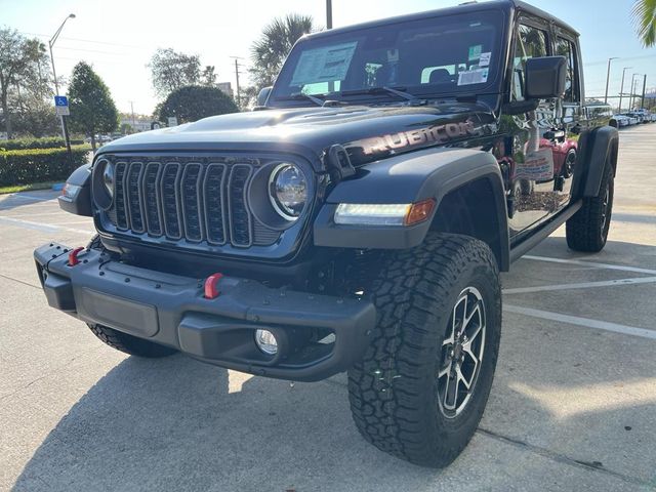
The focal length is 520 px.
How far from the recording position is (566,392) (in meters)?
2.71

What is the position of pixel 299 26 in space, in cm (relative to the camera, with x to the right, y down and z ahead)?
(-105, -817, 1948)

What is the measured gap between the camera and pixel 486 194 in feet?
8.38

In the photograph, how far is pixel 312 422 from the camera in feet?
8.41

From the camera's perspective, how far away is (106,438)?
251cm

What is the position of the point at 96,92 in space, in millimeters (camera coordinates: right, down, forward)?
(-10911, -7234, 24750)

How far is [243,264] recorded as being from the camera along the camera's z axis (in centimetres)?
203

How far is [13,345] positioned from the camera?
11.8 feet

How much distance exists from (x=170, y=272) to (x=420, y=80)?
6.27 ft

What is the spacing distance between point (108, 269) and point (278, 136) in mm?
947

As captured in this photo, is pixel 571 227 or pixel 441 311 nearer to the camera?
pixel 441 311

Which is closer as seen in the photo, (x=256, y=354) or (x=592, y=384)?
(x=256, y=354)

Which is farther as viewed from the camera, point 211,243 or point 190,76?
point 190,76

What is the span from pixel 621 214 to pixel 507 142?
5564 millimetres

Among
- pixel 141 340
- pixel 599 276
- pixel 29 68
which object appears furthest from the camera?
pixel 29 68

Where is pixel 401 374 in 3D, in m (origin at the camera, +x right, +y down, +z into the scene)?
(0.26, 0.45, 1.85)

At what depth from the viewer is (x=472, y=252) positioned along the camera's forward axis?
6.90 feet

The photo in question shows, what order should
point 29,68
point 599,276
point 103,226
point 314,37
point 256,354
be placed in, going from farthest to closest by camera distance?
point 29,68 > point 599,276 > point 314,37 > point 103,226 > point 256,354

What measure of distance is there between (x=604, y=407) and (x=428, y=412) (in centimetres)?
118

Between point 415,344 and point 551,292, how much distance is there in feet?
9.59

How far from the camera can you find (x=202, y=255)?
7.02ft

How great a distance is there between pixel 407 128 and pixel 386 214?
0.78m

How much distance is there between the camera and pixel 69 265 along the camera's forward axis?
7.79ft
